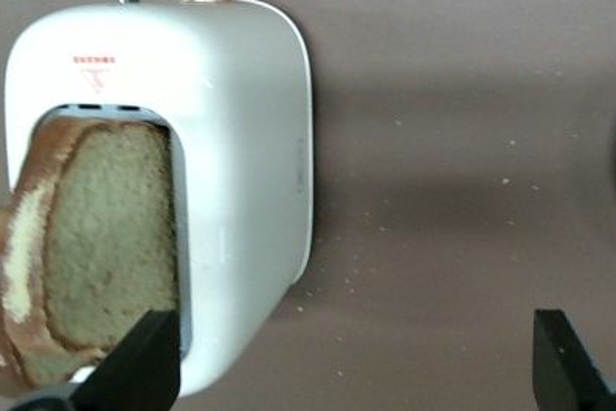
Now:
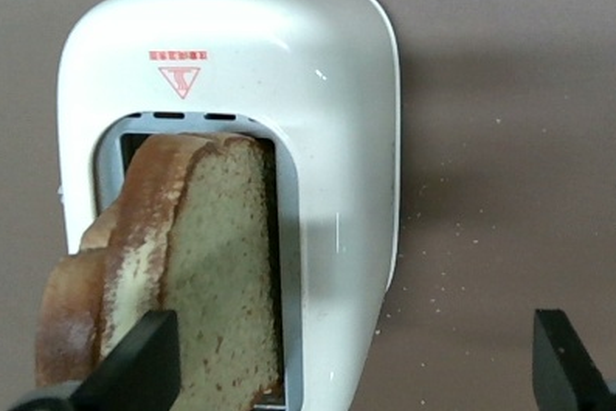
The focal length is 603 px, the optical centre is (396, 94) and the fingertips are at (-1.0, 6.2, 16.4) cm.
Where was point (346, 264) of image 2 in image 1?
[230, 231]
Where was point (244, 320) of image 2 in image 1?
[138, 266]
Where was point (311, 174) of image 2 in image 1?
[196, 155]
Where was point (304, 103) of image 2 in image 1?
[192, 98]
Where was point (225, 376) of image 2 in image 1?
[115, 304]
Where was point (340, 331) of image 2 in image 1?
[225, 285]
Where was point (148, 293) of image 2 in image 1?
[37, 224]
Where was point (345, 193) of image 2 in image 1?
[228, 172]
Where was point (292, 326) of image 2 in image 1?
[185, 279]
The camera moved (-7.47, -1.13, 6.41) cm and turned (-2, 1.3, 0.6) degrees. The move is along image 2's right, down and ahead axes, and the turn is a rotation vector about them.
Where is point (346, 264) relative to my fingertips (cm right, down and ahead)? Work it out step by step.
In image 1: (230, 231)
Lens distortion: small
With the camera's turn undone = (230, 231) rotated by (2, -1.3, -0.6) degrees = (218, 212)
Disparity in x = 218 − 346 = -128 px
Pixels from centre = 218 − 396 = -178 px
Depth = (focal length × move right − pixels from centre × move ahead) ÷ disparity = (603 × (-7.47) − (-178) × 6.41) ÷ (-128) = (-4504.41 − (-1140.98)) ÷ (-128) = -3363.43 ÷ (-128) = 26.3 cm
Right of the camera = (x − centre x) × depth ÷ focal length = (346 − 396) × 26.3 ÷ 603 = -2.2 cm
Down from the camera = (y − centre y) × depth ÷ focal length = (264 − 94) × 26.3 ÷ 603 = 7.4 cm
Offset = (right, down, depth) − fingertips = (-2.2, 7.4, 26.3) − (-1.0, 6.2, 16.4) = (-1.2, 1.2, 9.9) cm
Would the fingertips close on that exact spot? no
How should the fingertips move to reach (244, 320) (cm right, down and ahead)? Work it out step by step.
In image 1: (138, 266)
Lens distortion: small
With the camera's turn undone = (138, 266) rotated by (2, -1.3, -0.6) degrees = (126, 248)
Disparity in x = 126 − 244 = -118 px
Pixels from centre = 126 − 396 = -270 px
Depth = (focal length × move right − pixels from centre × move ahead) ÷ disparity = (603 × (-7.47) − (-270) × 6.41) ÷ (-118) = (-4504.41 − (-1730.7)) ÷ (-118) = -2773.71 ÷ (-118) = 23.5 cm
Right of the camera = (x − centre x) × depth ÷ focal length = (244 − 396) × 23.5 ÷ 603 = -5.9 cm
Down from the camera = (y − centre y) × depth ÷ focal length = (320 − 94) × 23.5 ÷ 603 = 8.8 cm
Offset = (right, down, depth) − fingertips = (-5.9, 8.8, 23.5) − (-1.0, 6.2, 16.4) = (-4.9, 2.6, 7.1) cm
Would the fingertips close on that exact spot? no
